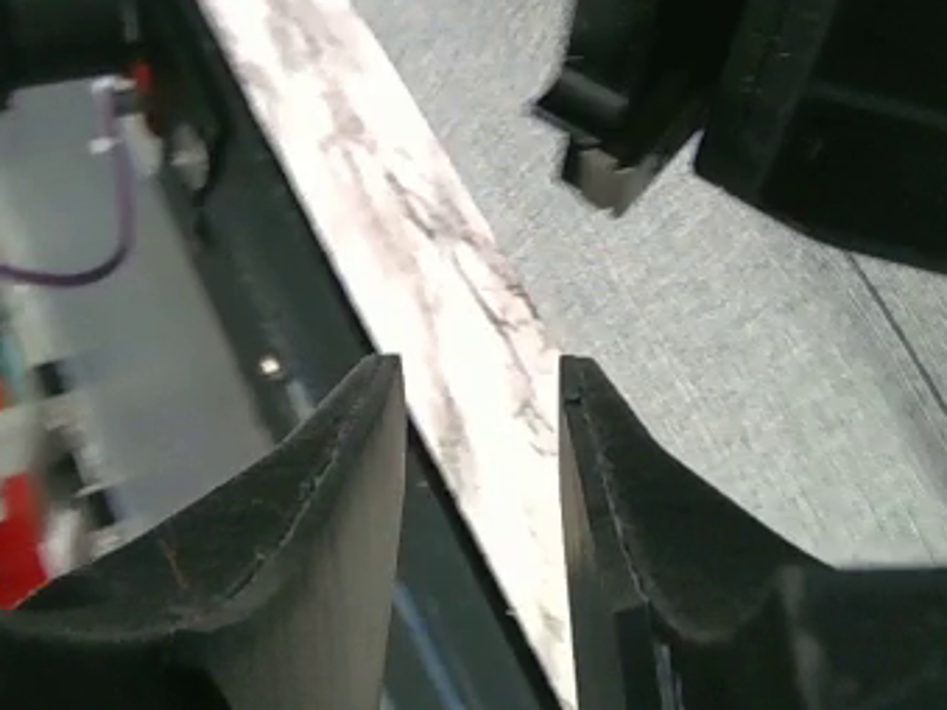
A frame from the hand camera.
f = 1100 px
To grasp the grey cloth @ (x=898, y=412), the jaws have to slide right.
The fingertips would come level with the grey cloth @ (x=898, y=412) after a forward move of 3 cm.
